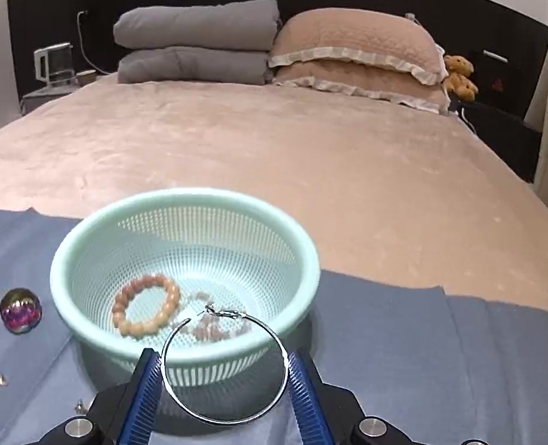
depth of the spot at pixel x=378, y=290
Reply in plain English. I'd estimate 0.358 m.
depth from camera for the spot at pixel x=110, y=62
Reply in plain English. It's about 1.645 m away.
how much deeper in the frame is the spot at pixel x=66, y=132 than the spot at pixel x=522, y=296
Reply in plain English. Just about 0.371 m.
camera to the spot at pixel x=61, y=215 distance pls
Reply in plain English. It's about 0.424 m away.
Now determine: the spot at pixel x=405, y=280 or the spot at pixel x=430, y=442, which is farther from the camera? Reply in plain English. The spot at pixel x=405, y=280, it's more distant.
